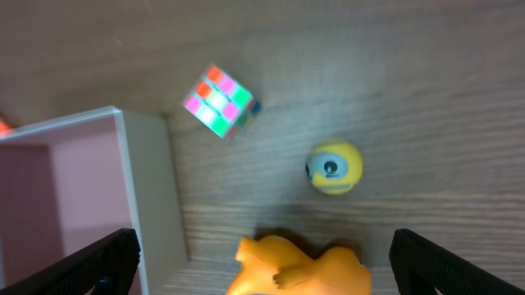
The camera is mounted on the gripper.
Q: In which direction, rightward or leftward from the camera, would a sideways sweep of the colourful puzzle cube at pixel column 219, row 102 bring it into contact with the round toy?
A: Rightward.
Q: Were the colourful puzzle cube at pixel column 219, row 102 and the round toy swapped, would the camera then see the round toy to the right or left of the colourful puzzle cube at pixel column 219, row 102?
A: Left.
